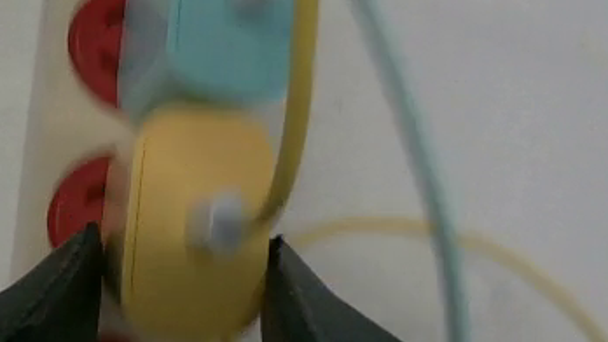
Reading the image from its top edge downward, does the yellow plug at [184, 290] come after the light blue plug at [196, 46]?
Yes.
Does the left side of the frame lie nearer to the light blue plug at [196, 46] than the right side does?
Yes.
